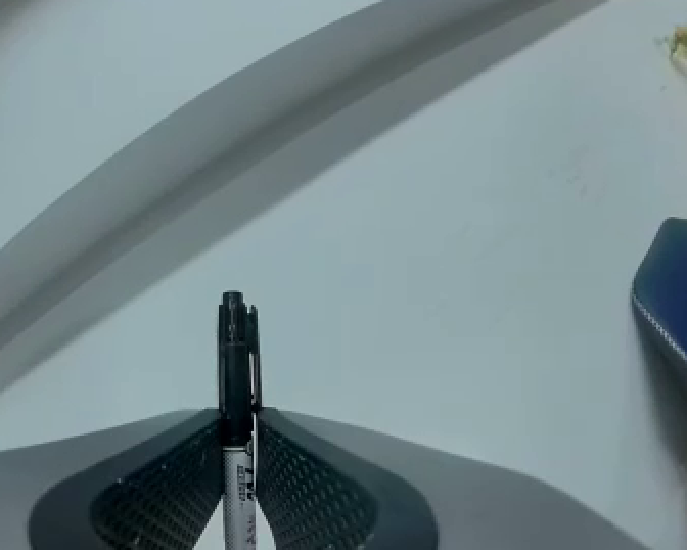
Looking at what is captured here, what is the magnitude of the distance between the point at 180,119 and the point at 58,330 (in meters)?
0.49

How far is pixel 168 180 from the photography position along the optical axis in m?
0.50

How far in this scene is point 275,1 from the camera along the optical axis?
46.8 cm

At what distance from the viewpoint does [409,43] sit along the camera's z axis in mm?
649

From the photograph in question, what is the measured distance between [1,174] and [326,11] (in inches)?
27.30

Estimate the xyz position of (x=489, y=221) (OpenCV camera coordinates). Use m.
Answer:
(0.266, -0.092, 0.562)

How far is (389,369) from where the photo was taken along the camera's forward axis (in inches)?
18.97

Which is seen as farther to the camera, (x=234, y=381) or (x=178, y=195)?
(x=178, y=195)

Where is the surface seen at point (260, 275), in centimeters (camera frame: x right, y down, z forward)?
(-13.8, 0.0, 50.7)

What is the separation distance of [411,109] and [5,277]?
2.921 ft

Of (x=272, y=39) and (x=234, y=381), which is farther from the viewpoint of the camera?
(x=272, y=39)

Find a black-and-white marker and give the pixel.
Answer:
[240,495]

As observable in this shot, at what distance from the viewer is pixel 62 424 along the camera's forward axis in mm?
398

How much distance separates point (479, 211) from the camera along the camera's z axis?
56.6cm

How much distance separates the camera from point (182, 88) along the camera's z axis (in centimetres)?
39.8

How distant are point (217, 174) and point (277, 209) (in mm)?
146

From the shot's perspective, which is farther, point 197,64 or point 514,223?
point 514,223

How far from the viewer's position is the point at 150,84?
1.303ft
